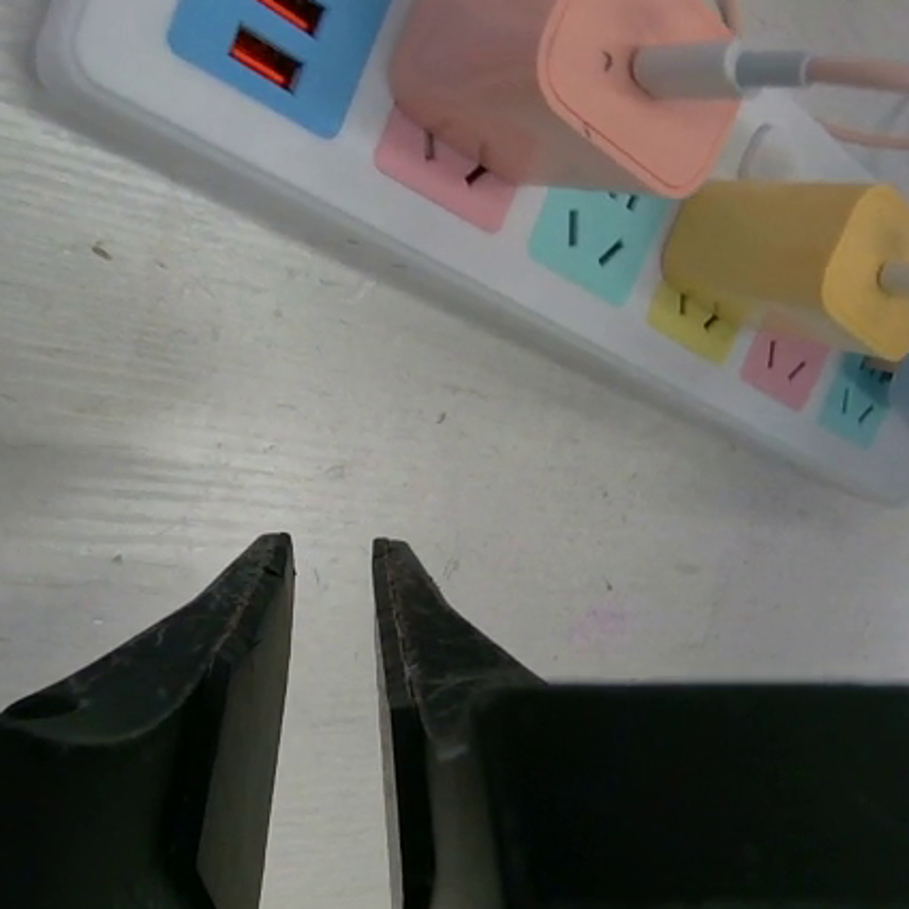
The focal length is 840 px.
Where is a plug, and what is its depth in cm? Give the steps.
Pixel: (783, 247)
Edges: (783, 319), (834, 185)
Span in pixels = √((834 - 783)² + (319 - 185)²) = 143 px
Physical span ≈ 2.9 cm
Distance from the camera = focal length · physical span / span in pixels = 840 · 2.9 / 143 = 17.0 cm
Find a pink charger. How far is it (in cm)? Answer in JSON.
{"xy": [516, 48], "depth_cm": 12.4}
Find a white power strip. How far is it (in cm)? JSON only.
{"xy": [559, 262], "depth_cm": 18.9}
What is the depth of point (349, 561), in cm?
22.1
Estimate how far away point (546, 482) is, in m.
0.245
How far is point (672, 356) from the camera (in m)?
0.214
